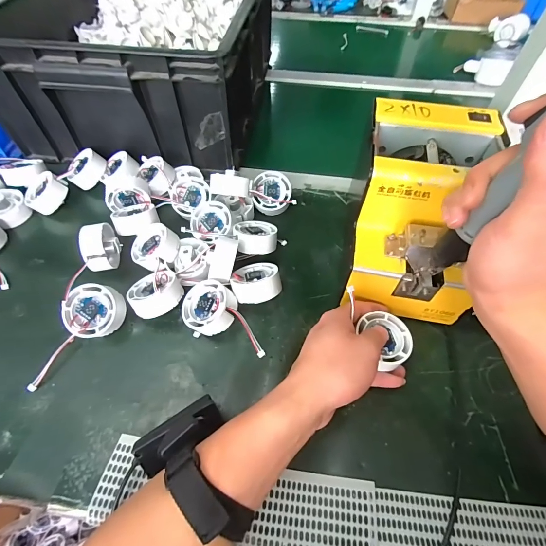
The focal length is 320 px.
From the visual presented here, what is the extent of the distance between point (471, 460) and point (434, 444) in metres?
0.031

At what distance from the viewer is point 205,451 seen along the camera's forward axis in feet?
0.737

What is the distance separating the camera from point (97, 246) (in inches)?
14.14

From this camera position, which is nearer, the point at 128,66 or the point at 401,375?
the point at 401,375

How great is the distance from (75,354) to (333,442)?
0.897 ft

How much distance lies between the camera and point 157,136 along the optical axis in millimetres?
446

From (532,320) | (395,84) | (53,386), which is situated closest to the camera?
(532,320)

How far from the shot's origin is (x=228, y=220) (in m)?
0.392

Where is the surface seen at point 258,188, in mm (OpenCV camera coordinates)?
(-20, -114, 431)

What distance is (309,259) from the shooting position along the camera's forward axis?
1.305 feet

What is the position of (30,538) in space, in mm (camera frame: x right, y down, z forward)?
(-513, 562, 676)

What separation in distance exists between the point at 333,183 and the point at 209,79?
21.5cm

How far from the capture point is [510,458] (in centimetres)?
27.8

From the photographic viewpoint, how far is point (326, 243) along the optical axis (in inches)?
16.37

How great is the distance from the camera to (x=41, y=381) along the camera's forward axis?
1.039 ft

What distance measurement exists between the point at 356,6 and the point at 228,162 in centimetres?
83.6

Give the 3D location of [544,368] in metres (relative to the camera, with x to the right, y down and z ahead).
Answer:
(0.170, 0.059, 0.199)

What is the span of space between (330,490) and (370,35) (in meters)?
0.989

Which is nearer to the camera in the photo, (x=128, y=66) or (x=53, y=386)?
(x=53, y=386)

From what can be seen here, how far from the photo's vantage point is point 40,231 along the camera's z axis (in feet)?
1.499

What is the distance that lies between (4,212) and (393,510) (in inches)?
22.19

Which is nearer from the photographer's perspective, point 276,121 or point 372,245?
point 372,245

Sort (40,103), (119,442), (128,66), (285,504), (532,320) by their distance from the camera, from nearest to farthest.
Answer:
(532,320) < (285,504) < (119,442) < (128,66) < (40,103)
